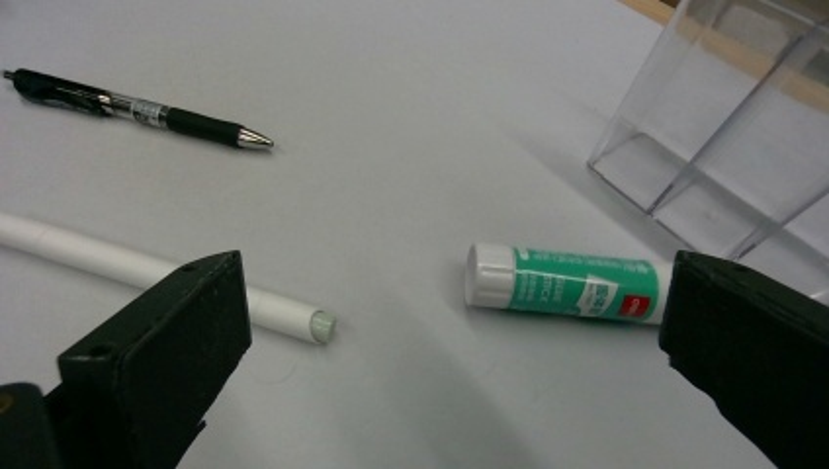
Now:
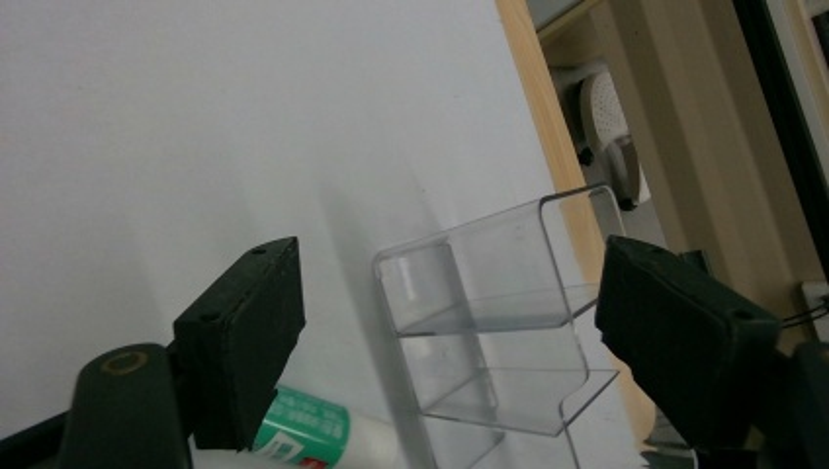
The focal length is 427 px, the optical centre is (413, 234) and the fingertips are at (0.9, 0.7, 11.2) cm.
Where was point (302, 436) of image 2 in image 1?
[610, 276]
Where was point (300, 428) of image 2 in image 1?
[604, 271]
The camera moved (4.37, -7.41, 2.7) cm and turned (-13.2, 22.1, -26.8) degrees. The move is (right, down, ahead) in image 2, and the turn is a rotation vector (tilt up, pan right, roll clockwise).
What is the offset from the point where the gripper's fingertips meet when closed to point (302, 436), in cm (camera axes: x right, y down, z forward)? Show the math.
Same point in image 1: (610, 276)
Lens distortion: small
Corrected for the turn = (610, 276) rotated by (13.2, -22.1, 26.8) degrees = (423, 220)
Disparity in y = 220 − 436 = -216 px
Pixels from centre = 220 − 234 = -14 px
Depth = (focal length × move down − pixels from centre × move ahead) ÷ disparity = (427 × (-7.41) − (-14) × 2.7) ÷ (-216) = (-3164.07 − (-37.8)) ÷ (-216) = -3126.27 ÷ (-216) = 14.5 cm
Right of the camera = (x − centre x) × depth ÷ focal length = (302 − 413) × 14.5 ÷ 427 = -3.8 cm
Down from the camera = (y − centre y) × depth ÷ focal length = (436 − 234) × 14.5 ÷ 427 = 6.9 cm
Offset = (right, down, depth) − fingertips = (-3.8, 6.9, 14.5) − (0.9, 0.7, 11.2) = (-4.7, 6.2, 3.3) cm
Between the fingers? no
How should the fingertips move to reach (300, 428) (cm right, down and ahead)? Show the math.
Same point in image 1: (604, 271)
Lens distortion: small
Corrected for the turn = (604, 271) rotated by (13.2, -22.1, 26.8) degrees = (420, 214)
Disparity in y = 214 − 428 = -214 px
Pixels from centre = 214 − 234 = -20 px
Depth = (focal length × move down − pixels from centre × move ahead) ÷ disparity = (427 × (-7.41) − (-20) × 2.7) ÷ (-214) = (-3164.07 − (-54)) ÷ (-214) = -3110.07 ÷ (-214) = 14.5 cm
Right of the camera = (x − centre x) × depth ÷ focal length = (300 − 413) × 14.5 ÷ 427 = -3.8 cm
Down from the camera = (y − centre y) × depth ÷ focal length = (428 − 234) × 14.5 ÷ 427 = 6.6 cm
Offset = (right, down, depth) − fingertips = (-3.8, 6.6, 14.5) − (0.9, 0.7, 11.2) = (-4.7, 5.9, 3.3) cm
Between the fingers? no
